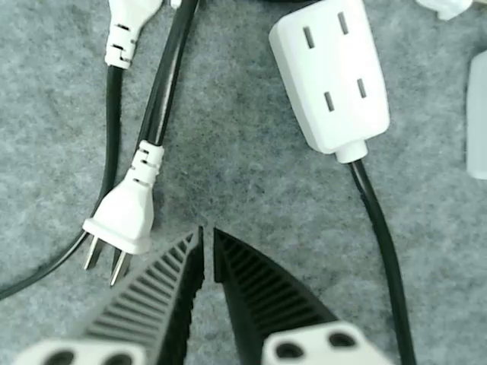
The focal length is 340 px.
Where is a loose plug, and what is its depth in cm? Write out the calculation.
Location: (122, 217)
Edges: (106, 196), (151, 227)
Size in the image = √((151 − 106)² + (227 − 196)²) = 55 px
Real size ≈ 1.7 cm
Depth = focal length × real size / size in the image = 340 × 1.7 / 55 = 10.5 cm
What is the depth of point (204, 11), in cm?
10.9
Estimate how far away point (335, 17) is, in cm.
10.1
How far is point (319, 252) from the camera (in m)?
0.12
